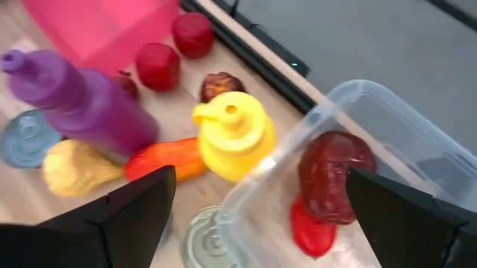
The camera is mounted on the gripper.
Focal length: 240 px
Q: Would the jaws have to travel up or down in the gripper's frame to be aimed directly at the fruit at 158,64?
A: up
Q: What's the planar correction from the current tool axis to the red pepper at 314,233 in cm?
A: right 7.3, down 14.2
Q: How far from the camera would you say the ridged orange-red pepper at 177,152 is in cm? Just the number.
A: 30.4
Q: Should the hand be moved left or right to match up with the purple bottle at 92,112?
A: left
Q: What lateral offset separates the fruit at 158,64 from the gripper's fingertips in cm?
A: left 11.9
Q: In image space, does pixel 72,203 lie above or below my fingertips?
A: below
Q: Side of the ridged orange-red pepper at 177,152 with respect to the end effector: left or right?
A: left
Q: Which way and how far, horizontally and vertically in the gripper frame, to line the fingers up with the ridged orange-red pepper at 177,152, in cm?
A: left 8.8, down 7.3
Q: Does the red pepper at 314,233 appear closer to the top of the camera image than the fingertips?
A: no
